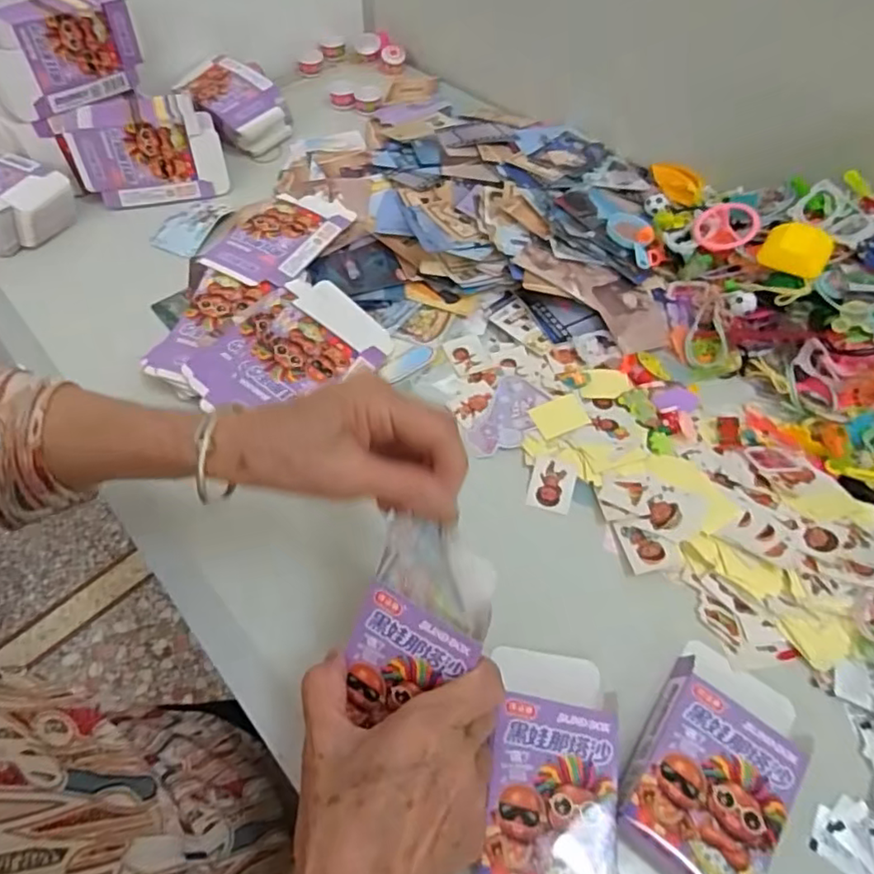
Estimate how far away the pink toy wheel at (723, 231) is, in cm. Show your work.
Opposite edges: (692, 227), (761, 227)
True size ≈ 5.9 cm
Apparent size = 761 - 692 = 69 px
Focal length ≈ 600 px
Distance = focal length · true size / apparent size = 600 · 5.9 / 69 = 51.3 cm
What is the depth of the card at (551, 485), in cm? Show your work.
Opposite edges: (557, 458), (544, 510)
True size ≈ 3.9 cm
Apparent size = √((557 - 544)² + (510 - 458)²) = 54 px
Distance = focal length · true size / apparent size = 600 · 3.9 / 54 = 43.3 cm
